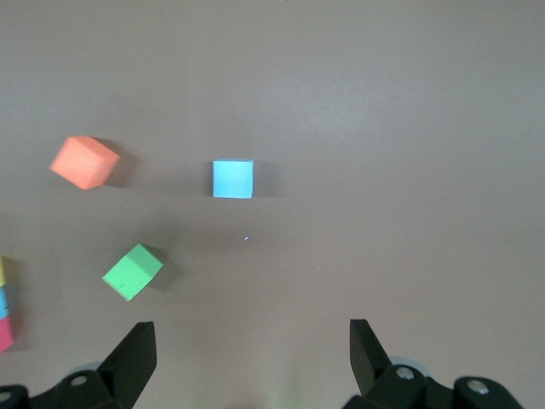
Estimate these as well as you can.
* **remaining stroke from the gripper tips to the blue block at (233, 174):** 0.373 meters
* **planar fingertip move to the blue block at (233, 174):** left by 0.051 meters and up by 0.067 meters
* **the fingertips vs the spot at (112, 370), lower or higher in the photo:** higher
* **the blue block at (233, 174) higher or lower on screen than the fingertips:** higher
